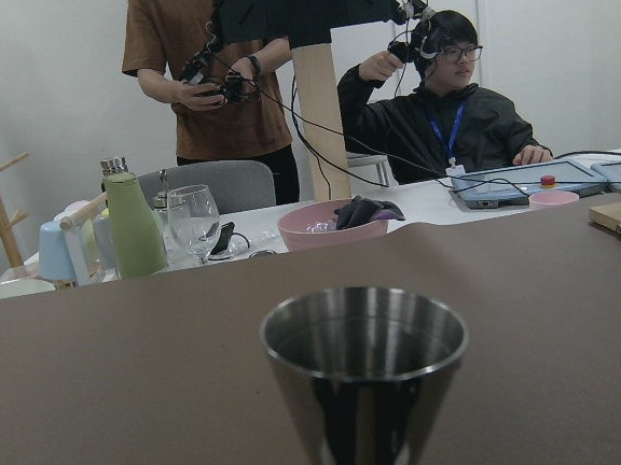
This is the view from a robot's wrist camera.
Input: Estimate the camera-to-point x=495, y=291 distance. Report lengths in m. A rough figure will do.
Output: That's 0.5 m.
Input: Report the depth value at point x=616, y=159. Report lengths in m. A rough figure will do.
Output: Roughly 1.2 m from the viewpoint.
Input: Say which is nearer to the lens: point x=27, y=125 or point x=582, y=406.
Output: Point x=582, y=406.
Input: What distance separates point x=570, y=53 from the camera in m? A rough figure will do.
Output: Approximately 2.6 m.
